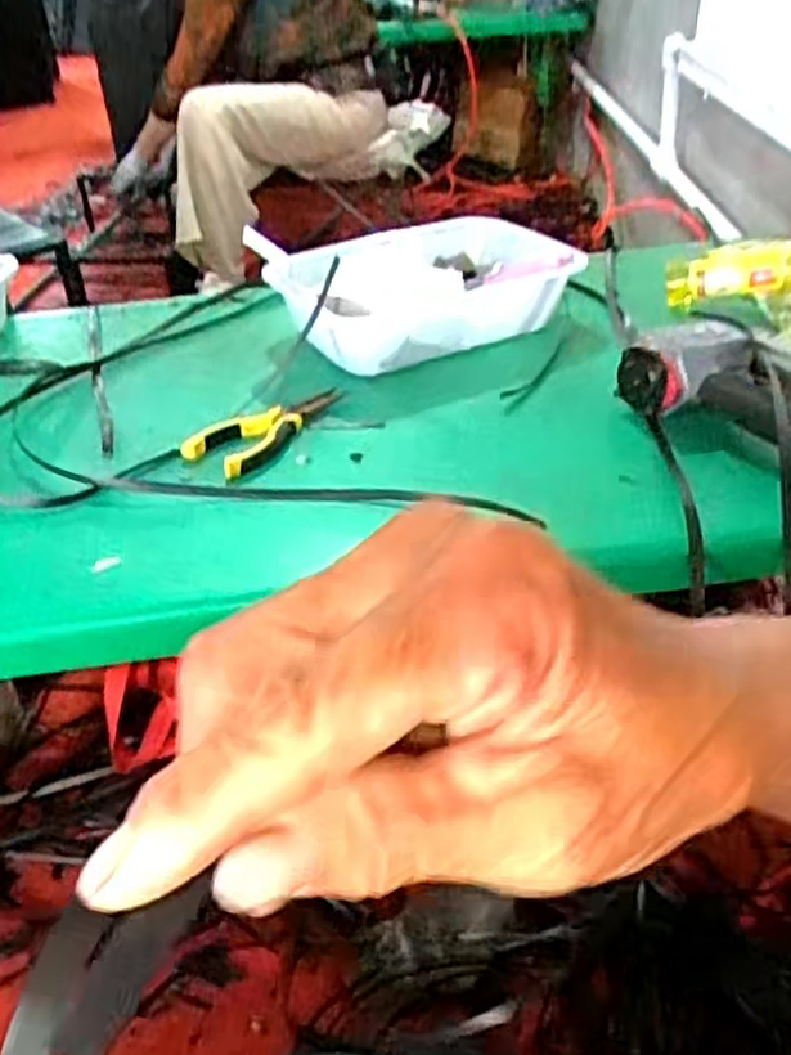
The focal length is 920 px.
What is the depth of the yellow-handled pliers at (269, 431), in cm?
78.6
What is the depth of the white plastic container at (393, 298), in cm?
92.1
